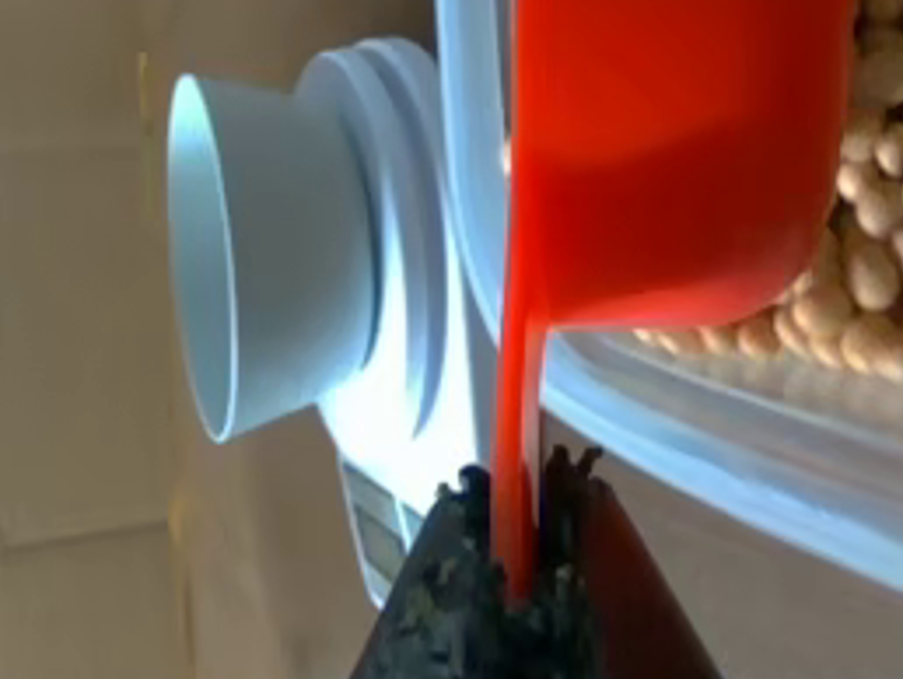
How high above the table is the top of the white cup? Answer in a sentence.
Measured up from the table, the highest point of the white cup is at 3.4 inches.
